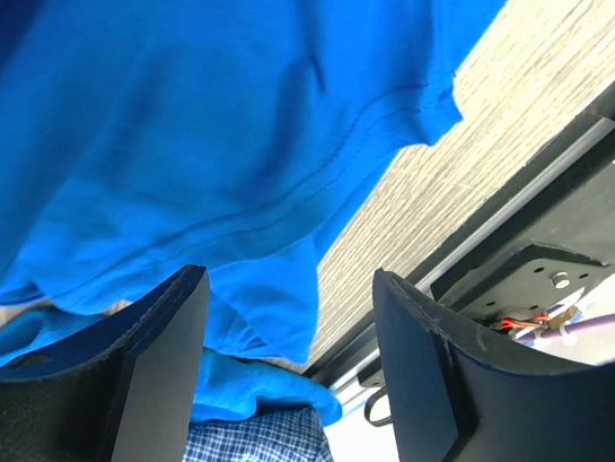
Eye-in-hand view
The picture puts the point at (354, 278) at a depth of 25 centimetres.
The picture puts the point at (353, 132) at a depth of 14 centimetres.
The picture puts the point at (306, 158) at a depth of 14 centimetres.
